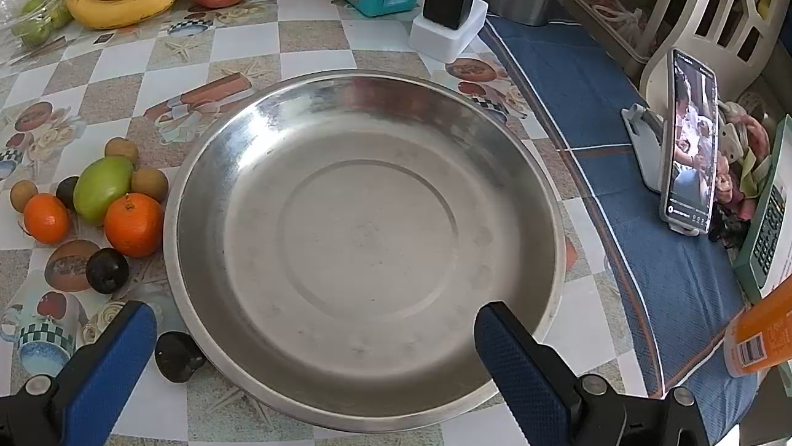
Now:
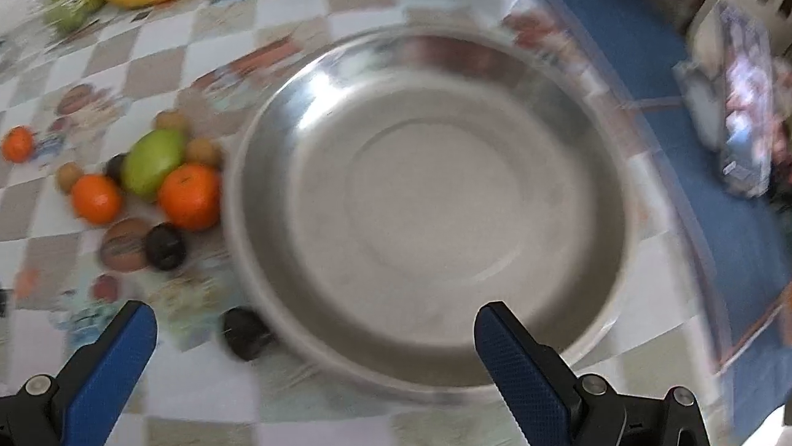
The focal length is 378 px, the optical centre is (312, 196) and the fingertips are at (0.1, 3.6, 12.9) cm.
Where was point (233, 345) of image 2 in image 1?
[166, 367]
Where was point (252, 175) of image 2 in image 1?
[191, 207]
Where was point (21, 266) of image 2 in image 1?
out of view
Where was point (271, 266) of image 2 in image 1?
[203, 295]
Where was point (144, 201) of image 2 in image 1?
[91, 224]
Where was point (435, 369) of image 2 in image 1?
[356, 399]
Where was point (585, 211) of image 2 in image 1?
[514, 252]
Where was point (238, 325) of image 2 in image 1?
[173, 349]
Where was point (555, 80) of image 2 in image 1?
[495, 124]
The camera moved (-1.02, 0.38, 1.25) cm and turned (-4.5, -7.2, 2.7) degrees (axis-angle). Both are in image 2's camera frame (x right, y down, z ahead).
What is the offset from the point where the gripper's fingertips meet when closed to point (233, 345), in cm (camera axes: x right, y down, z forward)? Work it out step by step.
In image 1: (166, 367)
Lens distortion: too large to triangulate
Depth by eye ≈ 17.2 cm
Right of the camera ≈ -3.9 cm
Down from the camera ≈ 7.3 cm
From the fingertips = (right, down, depth) - fingertips = (-3.9, 7.3, 17.2) - (0.1, 3.6, 12.9) = (-4.0, 3.7, 4.3) cm
Between the fingers? no
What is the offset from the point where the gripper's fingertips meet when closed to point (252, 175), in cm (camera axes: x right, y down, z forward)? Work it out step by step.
In image 1: (191, 207)
Lens distortion: too large to triangulate
Depth by eye ≈ 21.0 cm
Right of the camera = (x - centre x) * depth / focal length = (252 - 312) * 21.0 / 378 = -3.3 cm
Down from the camera = (y - centre y) * depth / focal length = (175 - 196) * 21.0 / 378 = -1.2 cm
From the fingertips = (right, down, depth) - fingertips = (-3.3, -1.2, 21.0) - (0.1, 3.6, 12.9) = (-3.4, -4.8, 8.1) cm
Between the fingers? no
